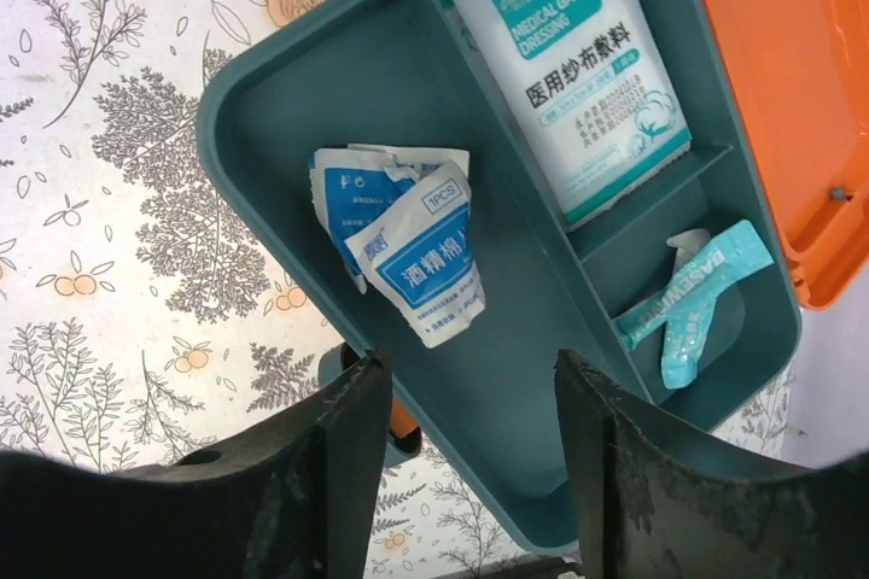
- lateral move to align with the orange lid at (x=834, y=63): right 18.7 centimetres
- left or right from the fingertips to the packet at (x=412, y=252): left
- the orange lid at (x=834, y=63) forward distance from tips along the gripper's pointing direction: 18.3 centimetres
